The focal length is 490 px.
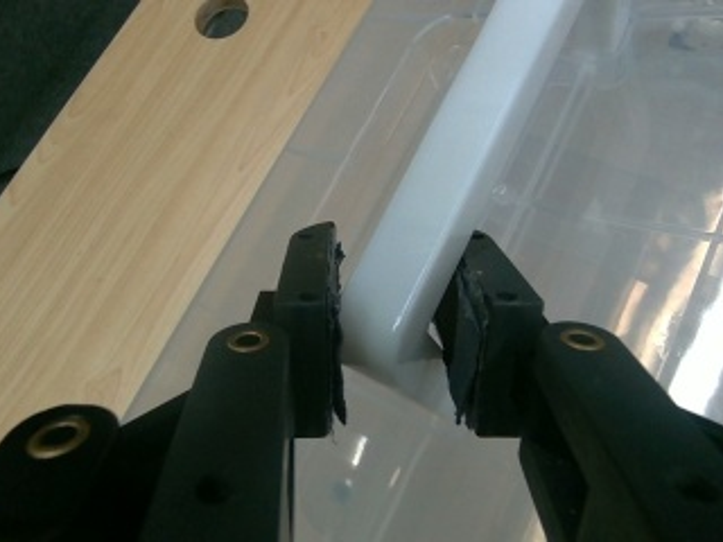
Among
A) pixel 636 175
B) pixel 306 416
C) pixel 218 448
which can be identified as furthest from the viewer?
pixel 636 175

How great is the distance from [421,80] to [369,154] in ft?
0.24

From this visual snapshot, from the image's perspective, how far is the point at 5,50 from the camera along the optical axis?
1.31 metres

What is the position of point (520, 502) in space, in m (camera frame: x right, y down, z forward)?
(0.095, 0.138, 0.291)

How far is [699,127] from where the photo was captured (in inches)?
13.55

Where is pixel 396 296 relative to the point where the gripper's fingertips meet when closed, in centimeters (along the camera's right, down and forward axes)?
(-0.1, -0.3, -1.9)

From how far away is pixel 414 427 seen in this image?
31.1cm

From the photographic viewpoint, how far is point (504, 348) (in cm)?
8.2

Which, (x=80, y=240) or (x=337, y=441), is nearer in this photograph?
(x=337, y=441)

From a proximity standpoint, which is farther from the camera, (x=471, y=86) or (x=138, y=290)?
(x=138, y=290)

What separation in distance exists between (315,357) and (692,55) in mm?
412

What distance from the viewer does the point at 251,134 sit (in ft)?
1.27

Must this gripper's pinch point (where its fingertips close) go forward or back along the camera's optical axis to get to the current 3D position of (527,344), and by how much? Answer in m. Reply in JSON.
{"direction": "back", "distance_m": 0.032}

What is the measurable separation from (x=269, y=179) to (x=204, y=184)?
0.174 feet

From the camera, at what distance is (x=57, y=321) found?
1.195 ft

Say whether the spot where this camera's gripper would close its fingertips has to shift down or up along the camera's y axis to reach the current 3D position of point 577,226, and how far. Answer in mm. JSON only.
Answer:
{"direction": "up", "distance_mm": 37}

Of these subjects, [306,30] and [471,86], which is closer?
[471,86]

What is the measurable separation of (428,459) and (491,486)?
0.04m

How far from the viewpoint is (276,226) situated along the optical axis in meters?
0.36

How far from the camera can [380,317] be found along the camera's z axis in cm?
9.4

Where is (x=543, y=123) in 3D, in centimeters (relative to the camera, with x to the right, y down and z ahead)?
(13.3, -10.8, 35.9)

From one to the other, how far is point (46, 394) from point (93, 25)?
51.89 inches

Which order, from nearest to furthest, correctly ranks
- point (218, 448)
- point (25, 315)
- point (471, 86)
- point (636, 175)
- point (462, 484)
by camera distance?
point (218, 448), point (471, 86), point (462, 484), point (636, 175), point (25, 315)

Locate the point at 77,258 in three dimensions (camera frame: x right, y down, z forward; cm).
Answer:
(-22.1, -1.0, 37.7)

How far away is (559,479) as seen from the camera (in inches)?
2.81

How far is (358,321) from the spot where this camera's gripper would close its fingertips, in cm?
2.1

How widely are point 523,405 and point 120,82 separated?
1.484ft
